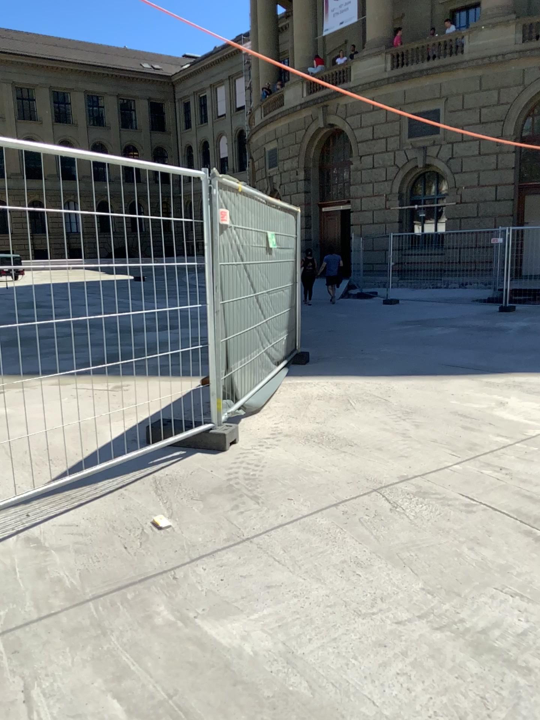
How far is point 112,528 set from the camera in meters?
3.15

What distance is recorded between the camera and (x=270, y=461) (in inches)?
162

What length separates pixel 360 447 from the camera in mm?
4379

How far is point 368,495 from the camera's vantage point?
3523 mm

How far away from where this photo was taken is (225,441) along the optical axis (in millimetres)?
4492

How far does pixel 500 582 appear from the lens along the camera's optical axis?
2.58 metres

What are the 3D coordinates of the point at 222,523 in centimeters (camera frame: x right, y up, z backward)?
(-26, -89, -321)

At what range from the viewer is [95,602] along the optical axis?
2.51 m

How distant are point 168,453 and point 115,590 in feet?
5.55

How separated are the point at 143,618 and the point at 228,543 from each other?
2.23 feet

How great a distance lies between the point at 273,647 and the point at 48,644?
0.85 metres

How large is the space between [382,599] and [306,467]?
1.55m

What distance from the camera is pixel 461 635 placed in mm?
2246

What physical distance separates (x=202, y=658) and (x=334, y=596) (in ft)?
2.09

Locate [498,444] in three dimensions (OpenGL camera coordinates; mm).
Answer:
(1670, -637, -4402)

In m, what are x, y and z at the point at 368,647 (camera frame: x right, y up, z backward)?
(0.36, -1.06, -2.20)

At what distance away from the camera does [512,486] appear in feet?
12.0
